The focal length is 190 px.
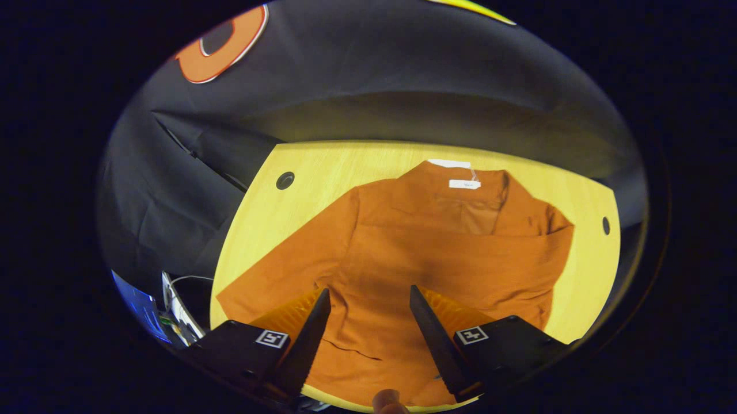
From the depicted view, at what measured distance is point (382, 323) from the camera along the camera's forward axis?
0.23 m

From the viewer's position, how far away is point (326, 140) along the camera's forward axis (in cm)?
45.1

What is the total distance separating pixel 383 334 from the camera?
0.723 ft

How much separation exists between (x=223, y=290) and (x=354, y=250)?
402 millimetres

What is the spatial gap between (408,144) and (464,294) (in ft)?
1.14

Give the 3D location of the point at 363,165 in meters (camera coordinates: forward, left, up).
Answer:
(0.384, 0.013, 0.112)

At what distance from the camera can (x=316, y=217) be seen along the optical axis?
13.53 inches

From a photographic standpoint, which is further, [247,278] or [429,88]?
[247,278]

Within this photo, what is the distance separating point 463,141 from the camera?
31.7 centimetres

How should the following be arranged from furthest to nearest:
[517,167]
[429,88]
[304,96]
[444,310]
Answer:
[517,167]
[304,96]
[429,88]
[444,310]

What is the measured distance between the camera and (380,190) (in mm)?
328

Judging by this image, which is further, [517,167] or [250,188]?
[250,188]

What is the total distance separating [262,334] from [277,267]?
0.967 ft

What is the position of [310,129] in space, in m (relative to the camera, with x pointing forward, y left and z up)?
(0.379, 0.139, 0.218)

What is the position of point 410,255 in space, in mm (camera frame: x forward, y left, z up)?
(257, -60, -73)

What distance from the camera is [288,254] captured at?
324 millimetres

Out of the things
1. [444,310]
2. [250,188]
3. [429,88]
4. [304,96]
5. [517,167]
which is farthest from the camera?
[250,188]

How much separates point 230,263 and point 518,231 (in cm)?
63.8

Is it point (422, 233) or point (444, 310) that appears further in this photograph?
point (422, 233)

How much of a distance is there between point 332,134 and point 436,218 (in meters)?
0.31

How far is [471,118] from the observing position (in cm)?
23.3

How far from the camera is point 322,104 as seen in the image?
0.863 ft

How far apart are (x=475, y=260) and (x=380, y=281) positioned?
0.478 feet
